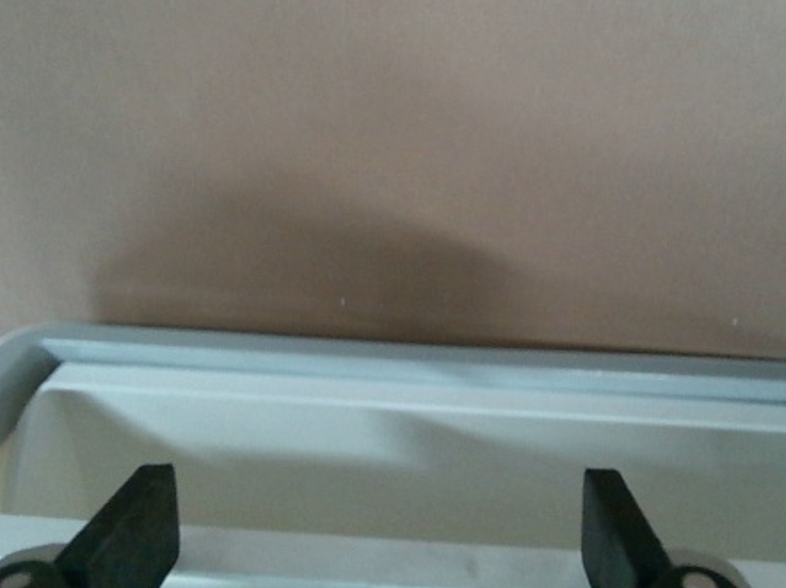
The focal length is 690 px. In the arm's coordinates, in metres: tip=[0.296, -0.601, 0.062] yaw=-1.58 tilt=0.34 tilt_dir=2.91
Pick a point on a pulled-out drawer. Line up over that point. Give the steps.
Pulled-out drawer: at (436, 427)
Where the gripper would land: (380, 507)
Gap right in the image ≈ 0.011 m
Gap up in the image ≈ -0.010 m (measured in the arm's xy plane; from this camera angle, the point appears above the landing spot)
Image right, in the arm's axes = (cos(yaw), sin(yaw)) = (cos(-1.58), sin(-1.58)) = (-0.009, -1.000)
Image up, in the arm's axes = (-sin(yaw), cos(yaw)) = (1.000, -0.009)
Move = gap right · image right + gap up · image up = 0.011 · (-0.009, -1.000) + (-0.010) · (1.000, -0.009) = (-0.010, -0.011) m
New position = tip + move = (0.296, -0.601) + (-0.010, -0.011) = (0.286, -0.612) m
Distance to move = √((-0.010)² + (-0.011)²) = 0.015 m
Lined up before the move (within 0.02 m)? 0.015 < 0.02, so yes
